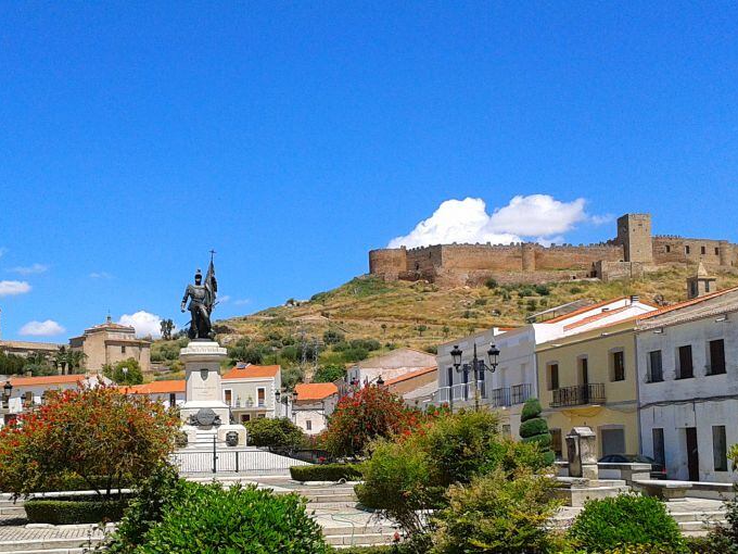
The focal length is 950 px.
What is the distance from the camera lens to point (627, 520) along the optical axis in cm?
1112

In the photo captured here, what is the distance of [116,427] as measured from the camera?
753 inches

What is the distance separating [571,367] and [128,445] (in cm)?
1958

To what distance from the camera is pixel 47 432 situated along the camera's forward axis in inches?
754

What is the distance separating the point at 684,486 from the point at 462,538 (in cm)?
1255

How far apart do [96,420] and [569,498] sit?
1007 centimetres

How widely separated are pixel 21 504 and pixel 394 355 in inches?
1942

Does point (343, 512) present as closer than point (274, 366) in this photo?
Yes

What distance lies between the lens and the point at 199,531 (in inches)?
340

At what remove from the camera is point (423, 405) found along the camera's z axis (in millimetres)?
51392

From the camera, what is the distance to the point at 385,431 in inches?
1080

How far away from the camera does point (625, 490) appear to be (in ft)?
71.0

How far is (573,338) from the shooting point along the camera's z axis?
35231mm

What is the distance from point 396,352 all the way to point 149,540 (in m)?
63.5

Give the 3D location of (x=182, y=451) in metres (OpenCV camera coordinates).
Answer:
(-6.82, 6.38, 34.93)

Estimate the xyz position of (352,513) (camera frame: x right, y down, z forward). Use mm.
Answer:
(-361, 5060, 20451)

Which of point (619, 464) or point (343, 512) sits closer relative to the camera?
point (343, 512)

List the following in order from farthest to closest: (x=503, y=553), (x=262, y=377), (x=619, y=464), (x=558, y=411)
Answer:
(x=262, y=377) > (x=558, y=411) > (x=619, y=464) > (x=503, y=553)

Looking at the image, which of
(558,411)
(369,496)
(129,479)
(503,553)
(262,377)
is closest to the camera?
(503,553)

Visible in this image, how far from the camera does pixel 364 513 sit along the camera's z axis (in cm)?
2031

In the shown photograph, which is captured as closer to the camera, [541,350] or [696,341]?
[696,341]

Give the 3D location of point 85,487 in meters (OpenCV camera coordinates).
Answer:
(-7.52, 5.56, 25.24)

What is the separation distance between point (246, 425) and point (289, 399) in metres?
14.5
